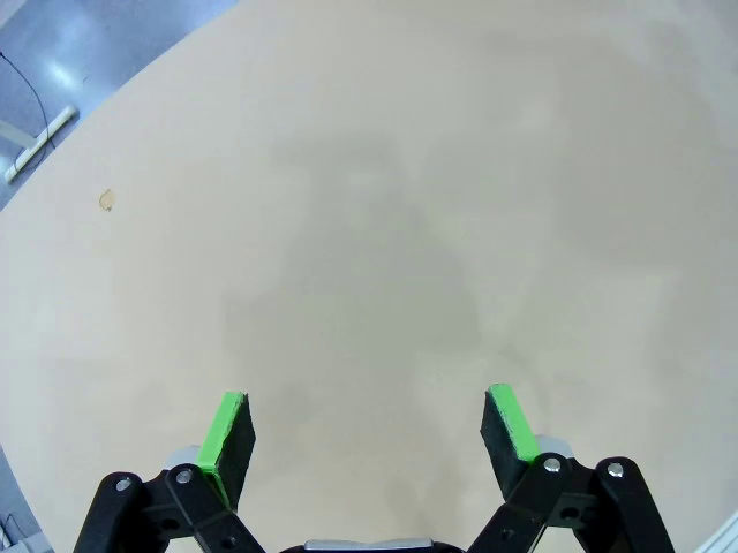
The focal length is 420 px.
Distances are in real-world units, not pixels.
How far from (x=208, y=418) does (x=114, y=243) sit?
154 millimetres

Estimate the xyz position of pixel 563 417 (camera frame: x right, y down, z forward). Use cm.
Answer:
(12.5, 8.4, 23.6)

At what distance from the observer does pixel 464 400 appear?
245mm

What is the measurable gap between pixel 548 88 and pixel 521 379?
206mm

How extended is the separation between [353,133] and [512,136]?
0.109 m

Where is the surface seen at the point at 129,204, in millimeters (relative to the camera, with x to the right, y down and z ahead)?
(-185, -63, 288)

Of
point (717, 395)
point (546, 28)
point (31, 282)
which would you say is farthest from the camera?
point (31, 282)

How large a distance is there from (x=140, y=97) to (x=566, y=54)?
13.93 inches

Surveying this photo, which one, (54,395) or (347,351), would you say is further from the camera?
(54,395)

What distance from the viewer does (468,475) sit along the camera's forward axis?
0.783 feet

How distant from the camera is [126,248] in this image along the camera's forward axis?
11.16 inches

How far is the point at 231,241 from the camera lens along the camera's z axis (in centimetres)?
27.3

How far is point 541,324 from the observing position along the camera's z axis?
24.5 centimetres

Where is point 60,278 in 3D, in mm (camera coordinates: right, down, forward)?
(-261, -6, 289)

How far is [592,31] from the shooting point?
0.865ft

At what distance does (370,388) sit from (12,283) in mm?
352

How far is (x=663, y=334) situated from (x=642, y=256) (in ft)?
0.183

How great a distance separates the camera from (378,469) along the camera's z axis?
0.245 meters

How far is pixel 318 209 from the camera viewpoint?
26.9 cm

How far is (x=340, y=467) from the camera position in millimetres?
248

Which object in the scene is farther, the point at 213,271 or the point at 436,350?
the point at 213,271

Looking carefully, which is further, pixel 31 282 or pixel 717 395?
pixel 31 282

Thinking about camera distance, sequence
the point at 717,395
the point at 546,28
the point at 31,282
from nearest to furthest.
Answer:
1. the point at 717,395
2. the point at 546,28
3. the point at 31,282
